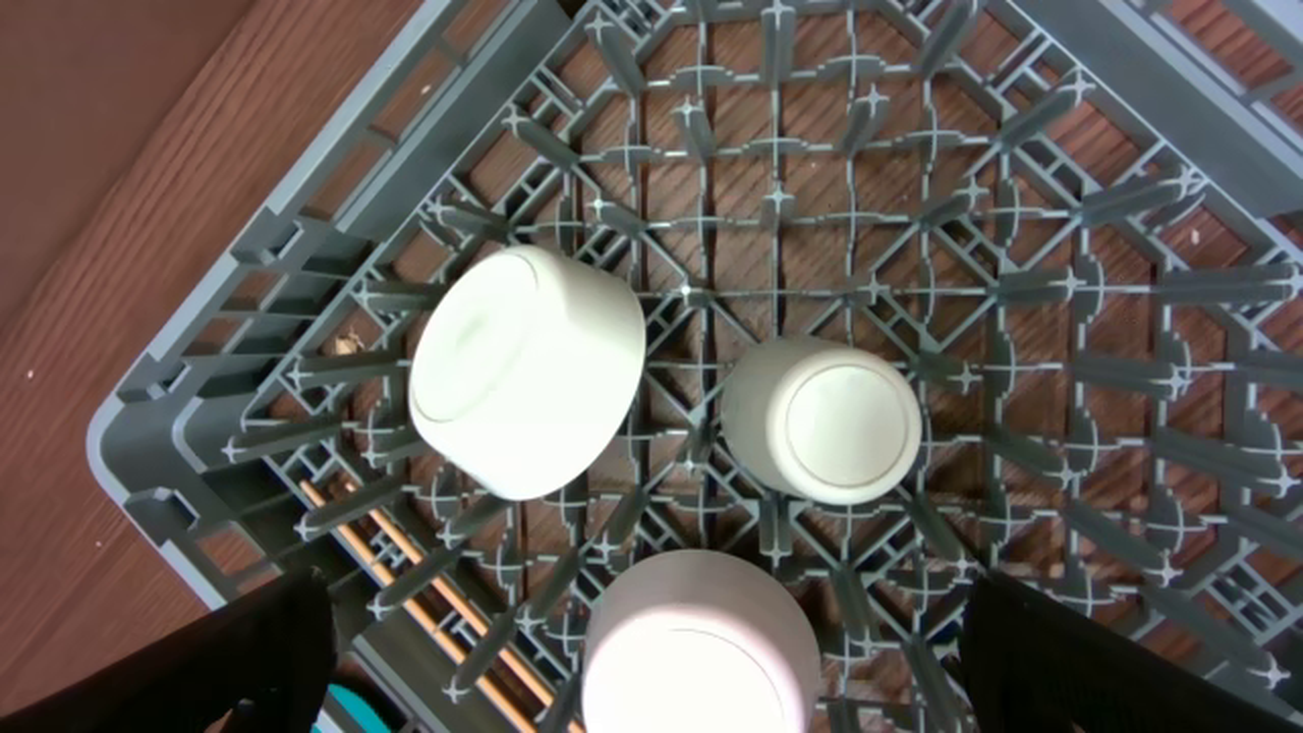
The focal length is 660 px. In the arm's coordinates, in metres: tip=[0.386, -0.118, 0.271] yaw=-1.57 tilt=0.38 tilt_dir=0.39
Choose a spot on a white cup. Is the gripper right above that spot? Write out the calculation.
White cup: at (532, 349)
Spot straight below the gripper: (718, 402)
Error right in the image ≈ -0.071 m
Error up in the image ≈ 0.028 m
Image right, in the arm's axes = (cos(yaw), sin(yaw)) = (cos(-1.57), sin(-1.57)) = (0.001, -1.000)
Image up, in the arm's axes = (-sin(yaw), cos(yaw)) = (1.000, 0.001)
Move = error right * image right + error up * image up = -0.071 * (0.001, -1.000) + 0.028 * (1.000, 0.001) = (0.028, 0.071) m
Goal = tip + move = (0.386, -0.118) + (0.028, 0.071) = (0.414, -0.047) m
Length of the move = sqrt(0.028^2 + 0.071^2) = 0.076 m
Lined up (within 0.02 m)? 0.076 >= 0.02, so no
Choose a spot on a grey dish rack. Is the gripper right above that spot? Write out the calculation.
Grey dish rack: at (255, 446)
Spot straight below the gripper: (718, 402)
Error right in the image ≈ -0.258 m
Error up in the image ≈ -0.033 m
Image right, in the arm's axes = (cos(yaw), sin(yaw)) = (cos(-1.57), sin(-1.57)) = (0.001, -1.000)
Image up, in the arm's axes = (-sin(yaw), cos(yaw)) = (1.000, 0.001)
Move = error right * image right + error up * image up = -0.258 * (0.001, -1.000) + (-0.033) * (1.000, 0.001) = (-0.033, 0.258) m
Goal = tip + move = (0.386, -0.118) + (-0.033, 0.258) = (0.353, 0.140) m
Length of the move = sqrt((-0.033)^2 + 0.258^2) = 0.260 m
Lined up (within 0.02 m)? 0.260 >= 0.02, so no
